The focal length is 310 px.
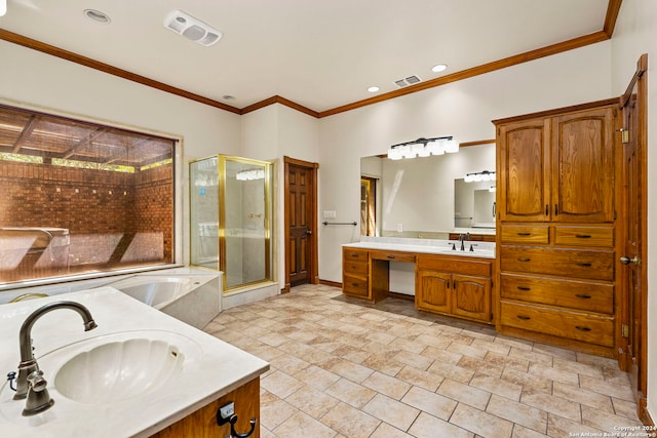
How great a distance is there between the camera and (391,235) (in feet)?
14.8

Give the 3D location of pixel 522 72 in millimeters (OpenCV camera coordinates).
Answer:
(2090, -1586, 3381)

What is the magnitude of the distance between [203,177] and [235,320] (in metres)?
2.03

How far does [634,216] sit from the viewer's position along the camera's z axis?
204 centimetres

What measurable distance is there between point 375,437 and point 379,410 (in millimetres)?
235

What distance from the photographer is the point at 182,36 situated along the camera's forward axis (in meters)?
3.02

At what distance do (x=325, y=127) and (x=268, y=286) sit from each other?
8.93 feet

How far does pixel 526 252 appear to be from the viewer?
114 inches

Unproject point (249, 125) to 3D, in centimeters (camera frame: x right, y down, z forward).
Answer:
(-126, -150, 501)

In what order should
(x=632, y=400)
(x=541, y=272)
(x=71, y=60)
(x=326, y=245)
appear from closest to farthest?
(x=632, y=400) → (x=541, y=272) → (x=71, y=60) → (x=326, y=245)

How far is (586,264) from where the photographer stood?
2602 millimetres

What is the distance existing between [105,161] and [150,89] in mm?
1072

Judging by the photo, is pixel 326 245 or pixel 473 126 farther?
pixel 326 245

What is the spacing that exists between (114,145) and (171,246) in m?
1.44

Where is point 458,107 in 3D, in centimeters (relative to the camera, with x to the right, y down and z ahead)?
(159, -137, 384)

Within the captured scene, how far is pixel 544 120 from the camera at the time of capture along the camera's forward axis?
9.18ft

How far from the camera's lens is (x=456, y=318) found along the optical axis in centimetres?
347

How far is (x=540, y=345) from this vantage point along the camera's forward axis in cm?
281

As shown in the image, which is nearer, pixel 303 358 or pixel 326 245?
pixel 303 358

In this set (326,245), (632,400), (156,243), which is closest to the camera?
(632,400)

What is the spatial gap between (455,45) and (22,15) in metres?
3.97

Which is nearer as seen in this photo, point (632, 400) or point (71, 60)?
point (632, 400)

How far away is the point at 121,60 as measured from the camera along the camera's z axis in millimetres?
3451
